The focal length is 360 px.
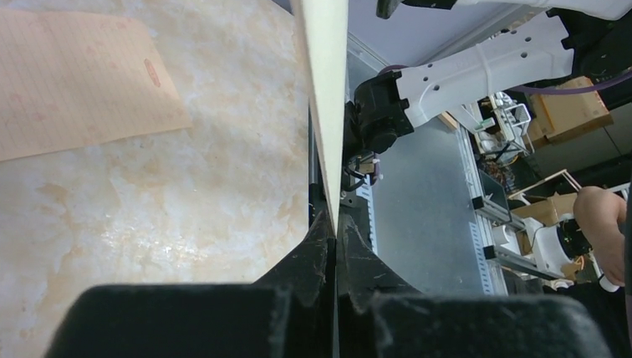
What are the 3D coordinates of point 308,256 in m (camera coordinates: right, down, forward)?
(-0.002, 0.020, 0.096)

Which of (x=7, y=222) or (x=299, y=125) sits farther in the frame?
(x=299, y=125)

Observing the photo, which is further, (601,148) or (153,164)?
(601,148)

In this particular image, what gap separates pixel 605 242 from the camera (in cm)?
80.7

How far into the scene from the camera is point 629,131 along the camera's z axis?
3512mm

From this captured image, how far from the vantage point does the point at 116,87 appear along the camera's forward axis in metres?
0.376

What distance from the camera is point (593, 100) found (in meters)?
3.397

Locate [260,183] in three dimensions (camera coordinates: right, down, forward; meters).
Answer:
(-0.069, 0.006, 0.459)

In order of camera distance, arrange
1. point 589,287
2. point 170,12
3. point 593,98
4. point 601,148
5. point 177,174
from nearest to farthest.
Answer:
point 177,174
point 170,12
point 589,287
point 593,98
point 601,148

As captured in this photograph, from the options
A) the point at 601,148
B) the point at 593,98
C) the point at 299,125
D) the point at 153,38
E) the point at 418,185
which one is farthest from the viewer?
the point at 601,148

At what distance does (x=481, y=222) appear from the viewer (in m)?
0.858

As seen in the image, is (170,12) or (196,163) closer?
(196,163)

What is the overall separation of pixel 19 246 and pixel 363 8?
26.34 inches

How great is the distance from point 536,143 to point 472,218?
11.943ft

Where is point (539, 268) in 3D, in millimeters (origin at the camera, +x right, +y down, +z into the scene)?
(598, 240, 930)

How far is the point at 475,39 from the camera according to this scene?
29.35 inches

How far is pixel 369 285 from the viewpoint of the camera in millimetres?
76

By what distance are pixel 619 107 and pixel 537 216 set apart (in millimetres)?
2014

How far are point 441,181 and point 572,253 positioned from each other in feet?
1.512

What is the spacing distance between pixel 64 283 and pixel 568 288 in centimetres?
114.4

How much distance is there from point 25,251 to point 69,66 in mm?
179

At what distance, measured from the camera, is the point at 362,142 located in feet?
1.689

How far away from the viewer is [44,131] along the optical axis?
31.9 centimetres
